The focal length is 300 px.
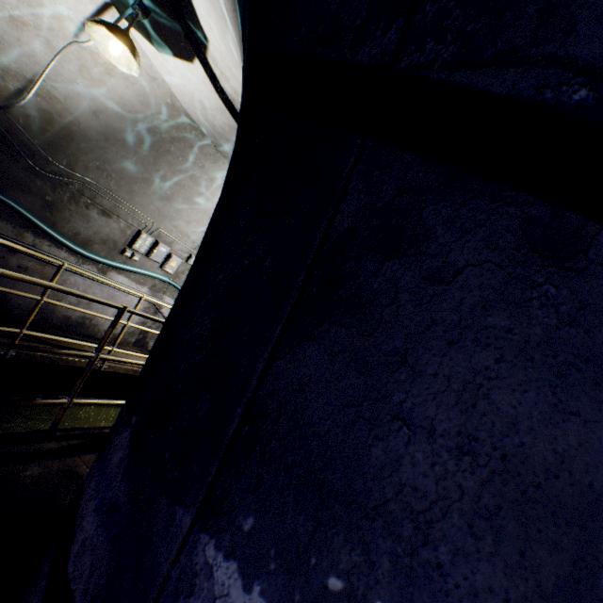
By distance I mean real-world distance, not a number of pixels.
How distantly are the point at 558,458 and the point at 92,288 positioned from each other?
6.72m

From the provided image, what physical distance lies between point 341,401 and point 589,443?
0.37m

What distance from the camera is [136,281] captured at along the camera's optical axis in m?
6.20

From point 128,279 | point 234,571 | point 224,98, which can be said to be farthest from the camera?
point 128,279

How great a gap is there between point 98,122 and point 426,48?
5.25m

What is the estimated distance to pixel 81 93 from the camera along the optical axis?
3887 mm

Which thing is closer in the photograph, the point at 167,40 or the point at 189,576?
the point at 189,576

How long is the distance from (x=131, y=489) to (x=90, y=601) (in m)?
0.21

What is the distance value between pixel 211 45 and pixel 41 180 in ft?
11.1

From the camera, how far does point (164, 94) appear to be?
3.99 metres

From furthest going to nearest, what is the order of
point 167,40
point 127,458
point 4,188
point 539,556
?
point 4,188 > point 167,40 > point 127,458 > point 539,556

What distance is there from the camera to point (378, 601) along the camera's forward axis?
45cm

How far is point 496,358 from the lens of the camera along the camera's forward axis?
1.54 ft

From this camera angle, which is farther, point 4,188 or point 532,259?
point 4,188

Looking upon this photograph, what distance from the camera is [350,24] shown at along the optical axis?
26.2 inches

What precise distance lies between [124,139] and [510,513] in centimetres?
584

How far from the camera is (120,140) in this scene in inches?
181

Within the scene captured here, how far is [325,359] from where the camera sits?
54cm

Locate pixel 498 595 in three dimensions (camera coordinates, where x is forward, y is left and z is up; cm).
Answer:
(44, -28, -42)

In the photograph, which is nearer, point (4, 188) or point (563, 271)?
point (563, 271)

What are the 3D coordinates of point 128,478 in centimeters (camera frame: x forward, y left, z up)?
(69, 39, -40)

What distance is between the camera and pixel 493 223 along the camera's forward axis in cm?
48

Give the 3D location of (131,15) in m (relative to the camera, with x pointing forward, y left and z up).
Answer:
(2.91, 1.64, 2.76)
